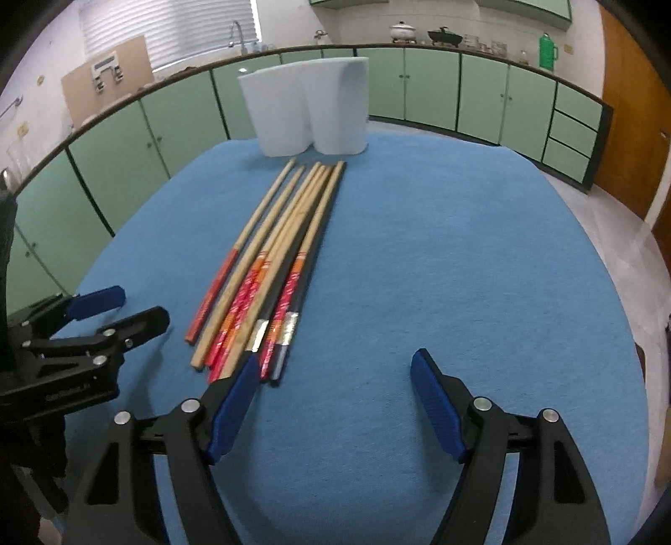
Comparing the spot at pixel column 191, row 128 and the chopsticks @ column 273, row 268, the smaller distance from the camera belongs to the chopsticks @ column 273, row 268.
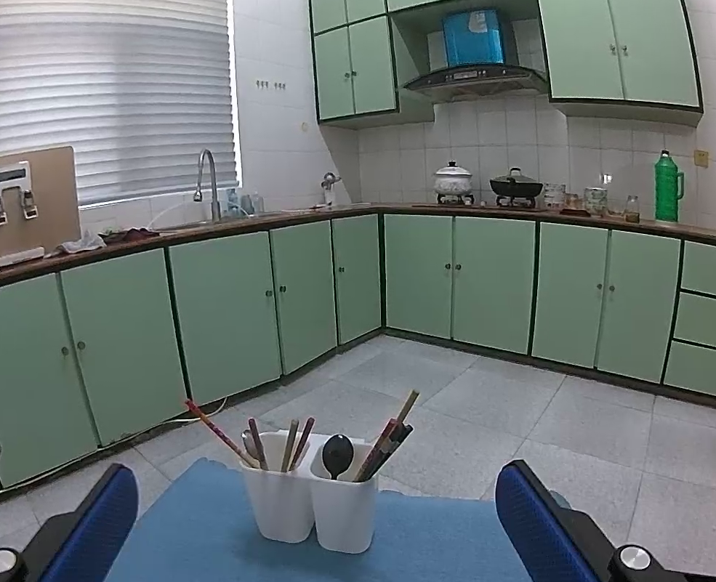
Comparing the spot at pixel column 419, row 198 and the spot at pixel column 320, row 455, the smaller distance from the camera belongs to the spot at pixel column 320, row 455.
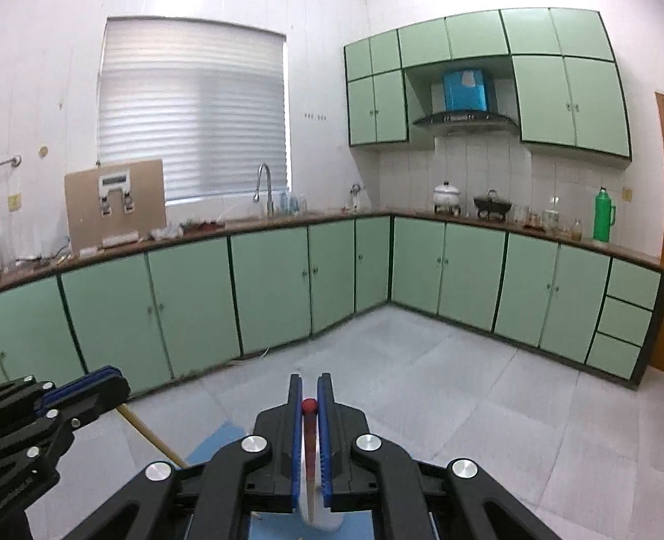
Comparing the spot at pixel column 279, row 168 and the spot at pixel column 537, row 335, the smaller distance from the camera belongs to the spot at pixel column 537, row 335.
